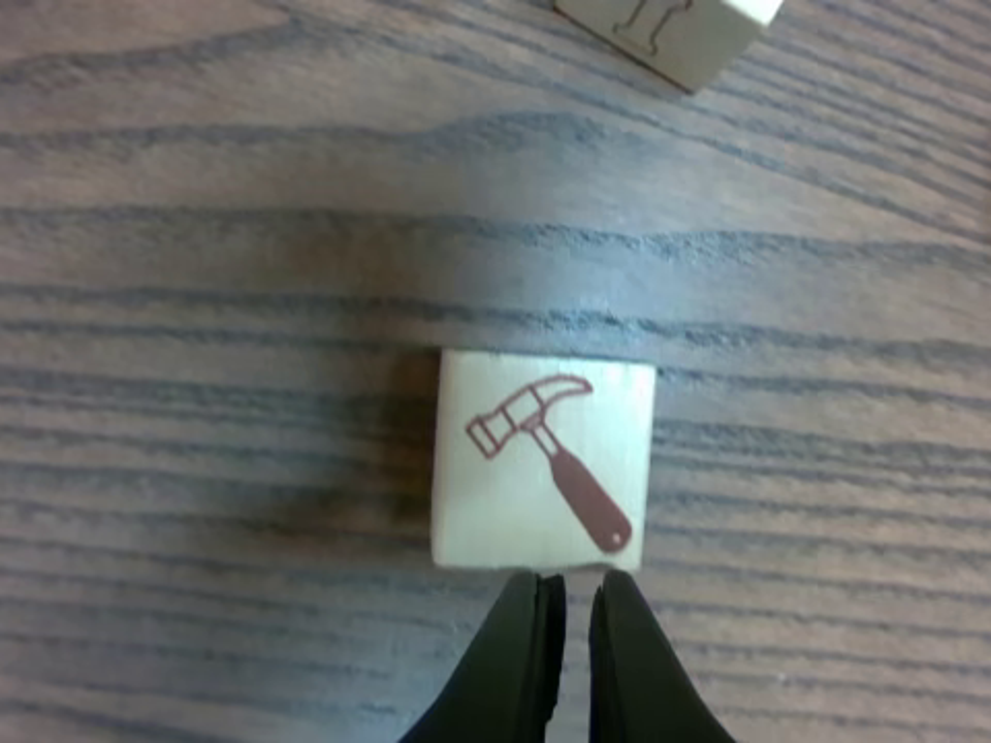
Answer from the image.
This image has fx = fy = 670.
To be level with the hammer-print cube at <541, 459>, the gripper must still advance 0.9 centimetres.
